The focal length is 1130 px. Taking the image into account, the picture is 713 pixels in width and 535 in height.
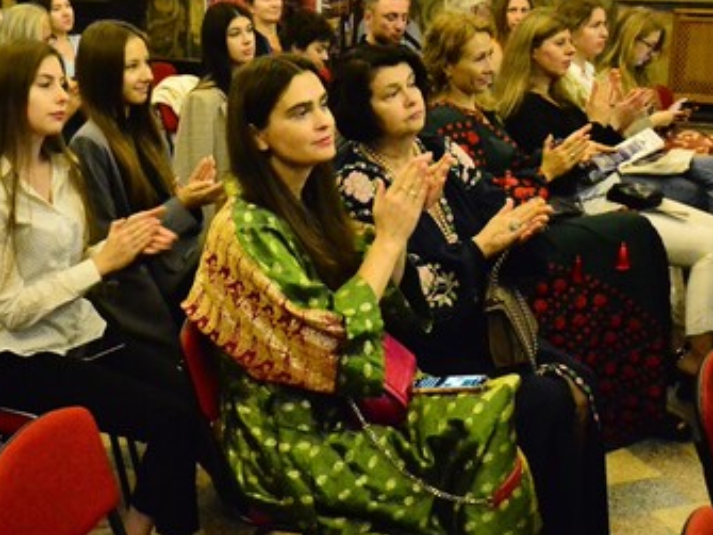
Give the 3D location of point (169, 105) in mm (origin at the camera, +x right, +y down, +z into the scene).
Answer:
(-935, -806, 5581)

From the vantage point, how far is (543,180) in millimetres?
4003

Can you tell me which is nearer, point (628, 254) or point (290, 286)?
point (290, 286)

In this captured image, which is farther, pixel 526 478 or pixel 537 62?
pixel 537 62

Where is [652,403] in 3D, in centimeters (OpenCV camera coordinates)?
(103, 48, 404)

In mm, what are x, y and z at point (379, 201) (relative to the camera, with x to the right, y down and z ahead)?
(51, -149, 2571)

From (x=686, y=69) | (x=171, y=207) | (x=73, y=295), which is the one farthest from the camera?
(x=686, y=69)

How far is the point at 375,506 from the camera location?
2.42 meters

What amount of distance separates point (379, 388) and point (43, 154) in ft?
4.32

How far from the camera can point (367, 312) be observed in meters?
2.41

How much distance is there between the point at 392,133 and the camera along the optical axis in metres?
3.18

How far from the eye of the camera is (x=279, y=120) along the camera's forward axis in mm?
2627

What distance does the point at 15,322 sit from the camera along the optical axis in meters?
2.92

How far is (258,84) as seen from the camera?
8.67 feet

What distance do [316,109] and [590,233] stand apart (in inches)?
59.7

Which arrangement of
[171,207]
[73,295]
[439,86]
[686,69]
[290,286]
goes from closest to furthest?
[290,286], [73,295], [171,207], [439,86], [686,69]

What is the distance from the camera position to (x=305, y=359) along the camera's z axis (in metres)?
2.39

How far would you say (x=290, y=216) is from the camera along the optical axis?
103 inches

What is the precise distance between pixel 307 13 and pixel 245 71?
3.04 meters

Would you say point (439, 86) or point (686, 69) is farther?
point (686, 69)

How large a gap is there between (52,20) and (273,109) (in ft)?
15.9

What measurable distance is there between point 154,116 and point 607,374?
5.95ft

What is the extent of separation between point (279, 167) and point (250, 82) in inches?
8.4
